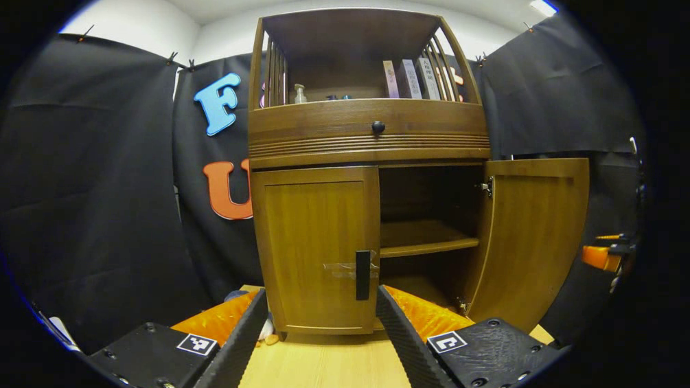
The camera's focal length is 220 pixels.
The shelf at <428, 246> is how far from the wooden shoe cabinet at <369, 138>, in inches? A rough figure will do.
about 11 in
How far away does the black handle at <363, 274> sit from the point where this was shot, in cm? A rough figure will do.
about 43 cm
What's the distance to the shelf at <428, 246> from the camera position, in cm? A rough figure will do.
about 45 cm
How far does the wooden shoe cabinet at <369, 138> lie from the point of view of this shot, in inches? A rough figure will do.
about 16 in
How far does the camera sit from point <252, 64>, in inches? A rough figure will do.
about 16 in
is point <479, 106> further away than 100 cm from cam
no
